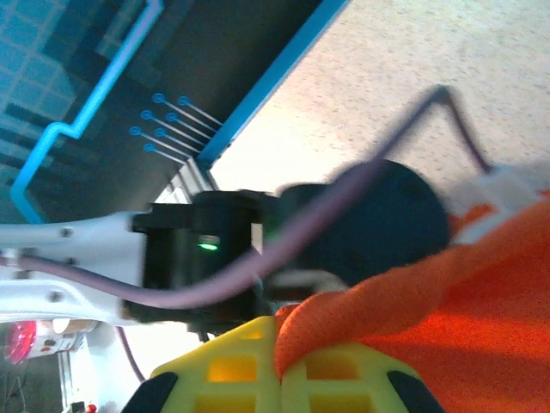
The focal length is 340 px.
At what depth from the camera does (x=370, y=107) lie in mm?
458

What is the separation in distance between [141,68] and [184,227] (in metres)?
0.429

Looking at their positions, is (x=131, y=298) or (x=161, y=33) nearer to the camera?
(x=131, y=298)

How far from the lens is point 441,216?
132mm

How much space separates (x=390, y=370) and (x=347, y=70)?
1.652 ft

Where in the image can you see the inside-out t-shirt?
[464, 317]

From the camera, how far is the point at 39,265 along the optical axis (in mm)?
171

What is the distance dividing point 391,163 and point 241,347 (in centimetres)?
9.7

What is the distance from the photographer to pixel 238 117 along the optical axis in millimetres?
635

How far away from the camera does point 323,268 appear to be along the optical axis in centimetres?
12.2

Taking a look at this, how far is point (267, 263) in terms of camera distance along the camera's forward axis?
120 mm

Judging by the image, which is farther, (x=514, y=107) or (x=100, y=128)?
(x=100, y=128)

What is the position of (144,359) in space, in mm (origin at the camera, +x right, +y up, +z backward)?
(-240, -272, -610)

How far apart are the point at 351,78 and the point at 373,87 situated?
4.3 cm

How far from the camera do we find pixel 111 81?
1.674ft

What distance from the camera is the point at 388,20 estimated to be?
476mm

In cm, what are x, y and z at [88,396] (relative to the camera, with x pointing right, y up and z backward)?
(-38.8, -38.4, -68.6)
